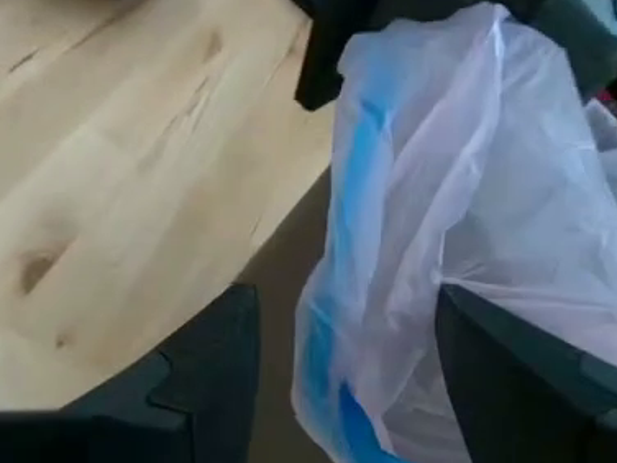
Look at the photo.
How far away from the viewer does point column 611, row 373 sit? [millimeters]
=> about 68 mm
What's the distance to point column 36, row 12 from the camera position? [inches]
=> about 15.0 in
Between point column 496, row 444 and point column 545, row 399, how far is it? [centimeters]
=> about 1.7 cm
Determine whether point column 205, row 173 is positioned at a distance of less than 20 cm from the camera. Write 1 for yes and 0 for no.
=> 0
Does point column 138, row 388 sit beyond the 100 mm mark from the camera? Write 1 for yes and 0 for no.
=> 0
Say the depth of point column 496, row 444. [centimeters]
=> about 7.9 cm
